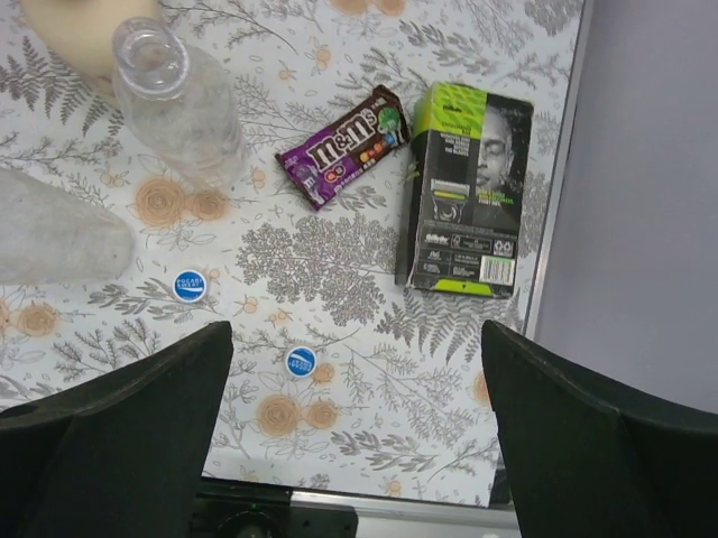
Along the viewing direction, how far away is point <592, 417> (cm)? about 7.7 centimetres
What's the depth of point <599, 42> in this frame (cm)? about 48.4 centimetres
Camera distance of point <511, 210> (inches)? about 15.6 inches
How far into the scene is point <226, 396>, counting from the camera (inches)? about 15.7 inches
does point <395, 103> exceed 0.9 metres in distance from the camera nope
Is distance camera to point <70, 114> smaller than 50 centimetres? yep
